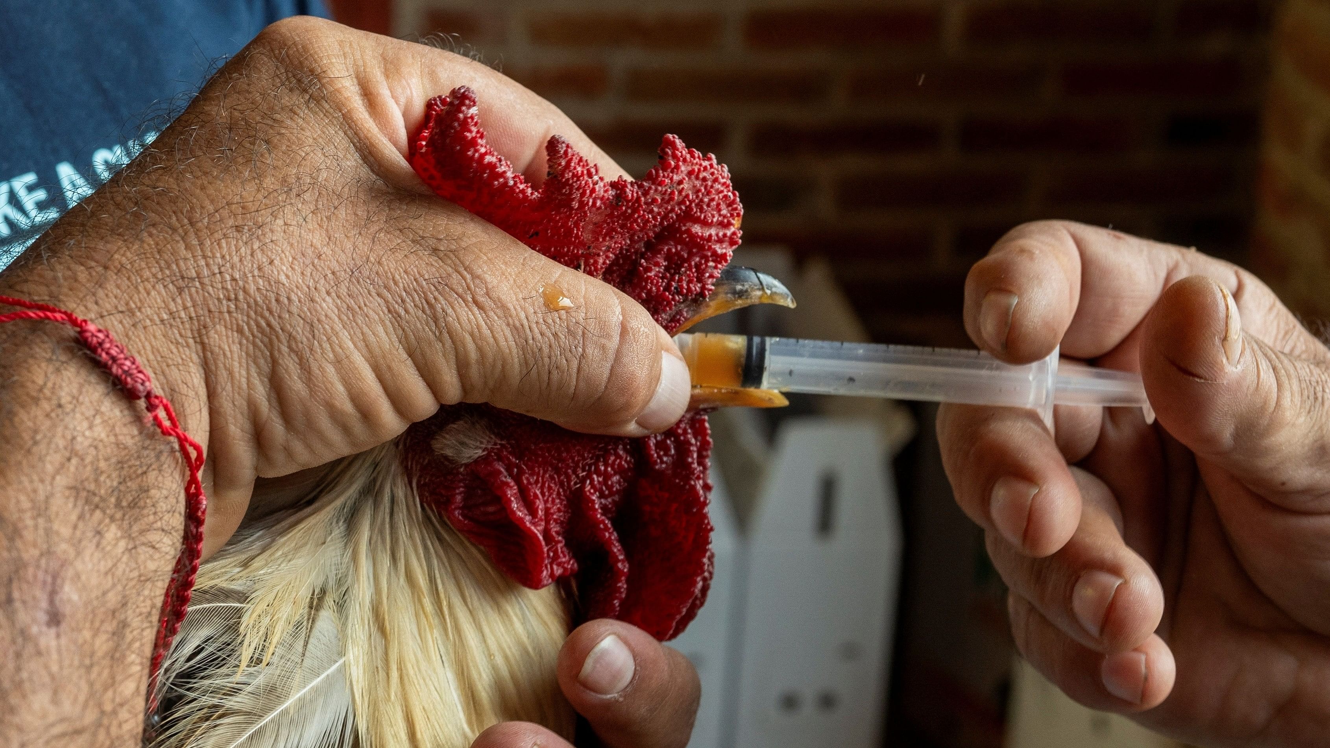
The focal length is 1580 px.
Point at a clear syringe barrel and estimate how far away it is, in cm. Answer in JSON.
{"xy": [911, 373], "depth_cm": 36.1}
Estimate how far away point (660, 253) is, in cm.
30.9
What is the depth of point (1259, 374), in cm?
32.2
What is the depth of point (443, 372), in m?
0.285
